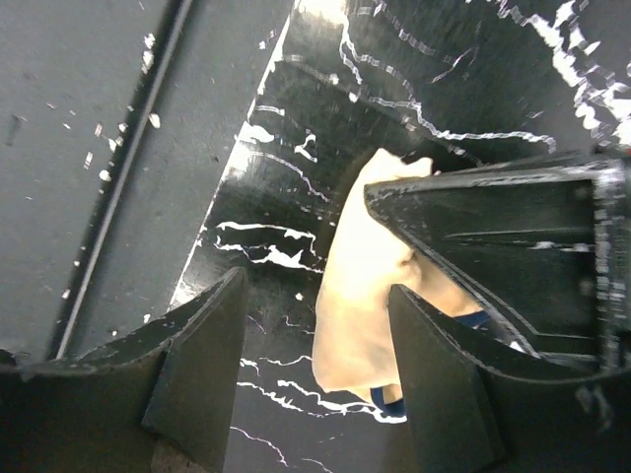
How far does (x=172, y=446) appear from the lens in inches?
2.93

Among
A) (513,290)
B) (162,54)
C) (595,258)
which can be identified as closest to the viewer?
(595,258)

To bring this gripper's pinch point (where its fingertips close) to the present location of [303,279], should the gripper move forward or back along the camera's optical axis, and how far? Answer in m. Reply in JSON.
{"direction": "forward", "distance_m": 0.034}

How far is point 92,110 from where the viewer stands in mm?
153

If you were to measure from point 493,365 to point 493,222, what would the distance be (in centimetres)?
6.7

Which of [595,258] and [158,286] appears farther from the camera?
[158,286]

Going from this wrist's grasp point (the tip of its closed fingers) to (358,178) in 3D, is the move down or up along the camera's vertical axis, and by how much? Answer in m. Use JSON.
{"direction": "up", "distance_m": 0.047}

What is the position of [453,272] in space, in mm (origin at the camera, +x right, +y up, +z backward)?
(49, -12, -140)

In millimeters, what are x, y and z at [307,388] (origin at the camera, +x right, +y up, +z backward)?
(-6, -76, -198)

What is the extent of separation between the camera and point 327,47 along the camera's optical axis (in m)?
0.159

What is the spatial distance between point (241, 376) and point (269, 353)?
1.9cm

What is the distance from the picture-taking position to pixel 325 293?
6.69 inches

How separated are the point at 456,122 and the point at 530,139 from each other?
0.038m

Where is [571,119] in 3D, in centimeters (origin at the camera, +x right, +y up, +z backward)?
(11.9, 5.7, -18.0)

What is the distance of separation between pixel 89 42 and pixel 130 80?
1.9 centimetres

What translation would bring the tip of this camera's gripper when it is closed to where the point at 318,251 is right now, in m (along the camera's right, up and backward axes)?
(0.002, 0.014, -0.032)

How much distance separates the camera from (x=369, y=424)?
209 millimetres

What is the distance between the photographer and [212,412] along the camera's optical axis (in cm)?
10.1

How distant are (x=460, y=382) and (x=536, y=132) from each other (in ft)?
0.502

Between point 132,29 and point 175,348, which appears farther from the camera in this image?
point 132,29

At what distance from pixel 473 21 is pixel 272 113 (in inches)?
3.74

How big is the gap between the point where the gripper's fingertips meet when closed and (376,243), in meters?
0.031

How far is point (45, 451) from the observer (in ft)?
0.151

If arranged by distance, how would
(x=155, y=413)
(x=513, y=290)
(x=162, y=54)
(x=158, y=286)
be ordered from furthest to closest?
(x=158, y=286), (x=162, y=54), (x=513, y=290), (x=155, y=413)

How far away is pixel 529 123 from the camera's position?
178 mm

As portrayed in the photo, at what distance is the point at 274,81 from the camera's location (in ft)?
0.524

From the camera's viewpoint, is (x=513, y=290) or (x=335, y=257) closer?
(x=513, y=290)
